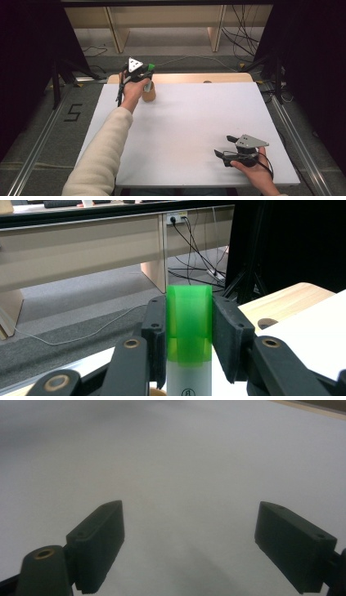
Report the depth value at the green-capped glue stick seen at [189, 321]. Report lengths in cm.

9.4

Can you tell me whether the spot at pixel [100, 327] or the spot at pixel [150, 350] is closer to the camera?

spot at pixel [150, 350]

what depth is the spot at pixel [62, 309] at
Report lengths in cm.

161.6

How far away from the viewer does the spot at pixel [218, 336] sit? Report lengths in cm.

8.8

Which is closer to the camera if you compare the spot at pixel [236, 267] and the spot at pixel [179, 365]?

spot at pixel [179, 365]

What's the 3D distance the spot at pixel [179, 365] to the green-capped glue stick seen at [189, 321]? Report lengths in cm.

2.1

